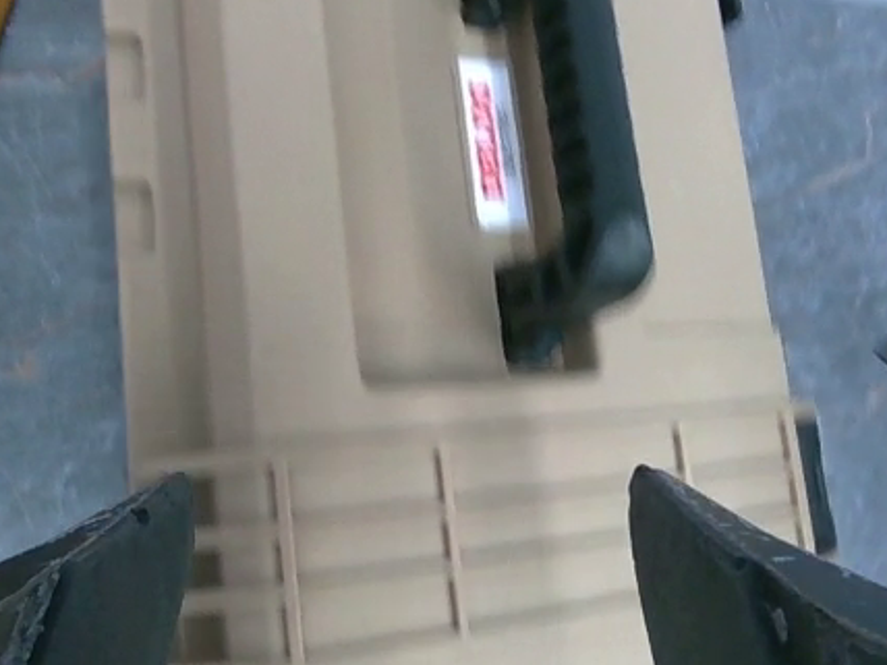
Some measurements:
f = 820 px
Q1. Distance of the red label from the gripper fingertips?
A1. It measures 0.174m.

